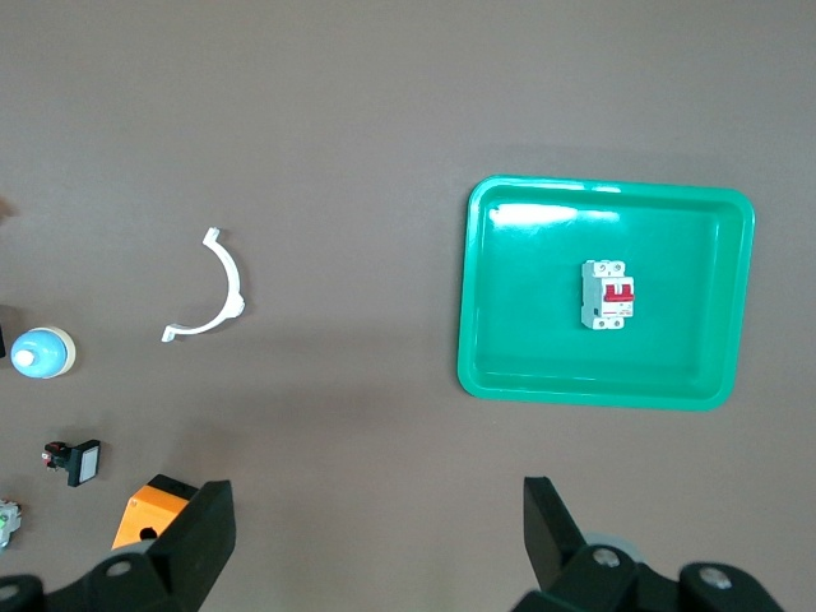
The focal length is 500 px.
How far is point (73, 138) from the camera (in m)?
0.59
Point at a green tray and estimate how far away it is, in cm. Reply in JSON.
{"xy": [522, 339], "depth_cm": 61.1}
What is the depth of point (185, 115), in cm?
58.4
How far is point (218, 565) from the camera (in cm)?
13.8
